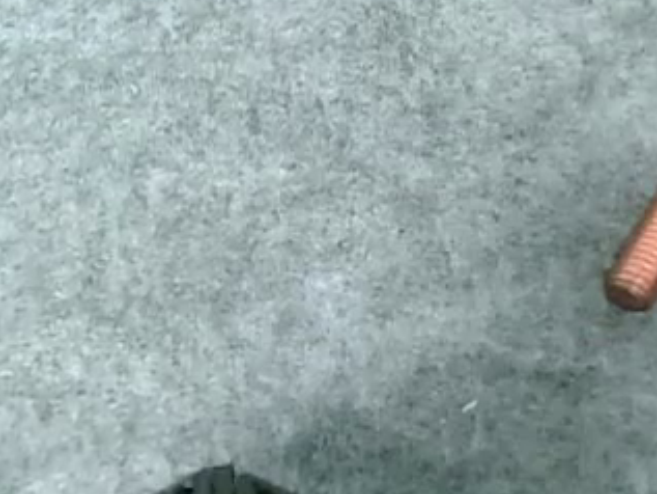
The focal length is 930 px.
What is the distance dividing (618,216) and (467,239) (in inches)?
1.13

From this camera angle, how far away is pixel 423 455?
162 mm

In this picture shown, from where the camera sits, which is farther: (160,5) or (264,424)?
(160,5)

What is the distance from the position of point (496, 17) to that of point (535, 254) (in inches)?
2.17

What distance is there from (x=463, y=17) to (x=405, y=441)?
0.093m

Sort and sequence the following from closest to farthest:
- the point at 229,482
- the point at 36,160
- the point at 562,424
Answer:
the point at 229,482, the point at 562,424, the point at 36,160

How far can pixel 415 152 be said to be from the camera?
18.9cm

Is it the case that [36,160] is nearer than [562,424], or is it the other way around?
[562,424]

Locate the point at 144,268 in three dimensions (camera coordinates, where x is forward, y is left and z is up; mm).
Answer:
(180, 36, -4)

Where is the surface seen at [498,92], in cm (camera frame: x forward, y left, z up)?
(19.4, -3.4, 3.1)

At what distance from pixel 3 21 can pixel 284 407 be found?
0.359ft

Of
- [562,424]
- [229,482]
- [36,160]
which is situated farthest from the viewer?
[36,160]

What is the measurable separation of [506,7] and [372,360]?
0.084m

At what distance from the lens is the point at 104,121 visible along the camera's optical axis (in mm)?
196

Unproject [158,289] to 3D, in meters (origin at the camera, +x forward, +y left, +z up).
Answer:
(0.178, 0.033, -0.008)

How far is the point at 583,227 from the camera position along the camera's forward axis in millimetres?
180

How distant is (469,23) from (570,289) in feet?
0.207

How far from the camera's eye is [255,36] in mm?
204

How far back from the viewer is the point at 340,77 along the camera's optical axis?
0.198 meters

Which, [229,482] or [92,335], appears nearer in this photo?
[229,482]

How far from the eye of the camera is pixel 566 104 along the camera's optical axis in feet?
0.631

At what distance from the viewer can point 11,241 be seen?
0.184 m

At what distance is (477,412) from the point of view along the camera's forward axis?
0.540 feet
